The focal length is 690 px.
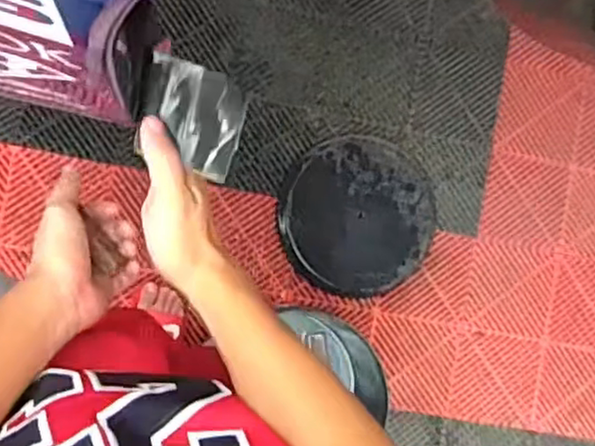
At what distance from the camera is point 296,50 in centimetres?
147.5

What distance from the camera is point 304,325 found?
3.932 feet

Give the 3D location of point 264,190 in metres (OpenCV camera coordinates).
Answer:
(-0.068, -0.067, 1.437)

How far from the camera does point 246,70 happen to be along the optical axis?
1444 mm

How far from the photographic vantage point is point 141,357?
1.758 feet

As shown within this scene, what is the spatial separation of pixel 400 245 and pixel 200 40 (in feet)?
1.956

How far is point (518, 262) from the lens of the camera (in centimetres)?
154.2

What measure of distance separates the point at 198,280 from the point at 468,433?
1187 mm

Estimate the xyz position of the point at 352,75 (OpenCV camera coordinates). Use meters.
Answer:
(0.119, -0.318, 1.507)

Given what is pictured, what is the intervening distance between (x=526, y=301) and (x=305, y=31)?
2.489 ft

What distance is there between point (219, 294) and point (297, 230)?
0.970m

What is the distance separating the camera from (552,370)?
1.538m

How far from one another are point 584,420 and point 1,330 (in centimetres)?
142.3

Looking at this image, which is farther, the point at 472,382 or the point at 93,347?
the point at 472,382

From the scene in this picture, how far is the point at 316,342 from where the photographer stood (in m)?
1.195

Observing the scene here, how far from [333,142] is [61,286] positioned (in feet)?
3.291

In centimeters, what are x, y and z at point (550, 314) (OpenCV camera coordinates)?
(55.9, 20.3, 154.9)

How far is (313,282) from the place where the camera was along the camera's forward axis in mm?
1443

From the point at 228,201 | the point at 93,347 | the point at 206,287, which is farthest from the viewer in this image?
the point at 228,201

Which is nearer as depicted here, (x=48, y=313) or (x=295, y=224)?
(x=48, y=313)

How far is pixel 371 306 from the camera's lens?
1463 mm

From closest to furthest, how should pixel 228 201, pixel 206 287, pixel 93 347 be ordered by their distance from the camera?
1. pixel 206 287
2. pixel 93 347
3. pixel 228 201

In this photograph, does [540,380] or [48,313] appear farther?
[540,380]
